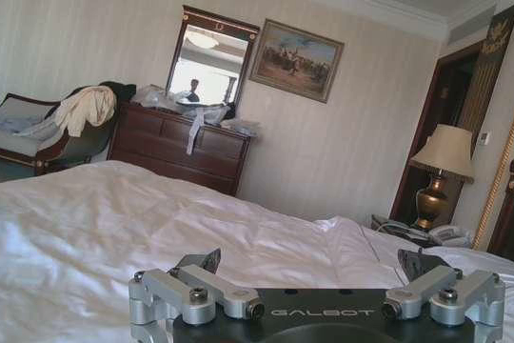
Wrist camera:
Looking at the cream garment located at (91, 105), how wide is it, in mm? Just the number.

297

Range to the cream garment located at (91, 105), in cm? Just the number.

290.8

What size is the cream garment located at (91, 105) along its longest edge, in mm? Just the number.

488

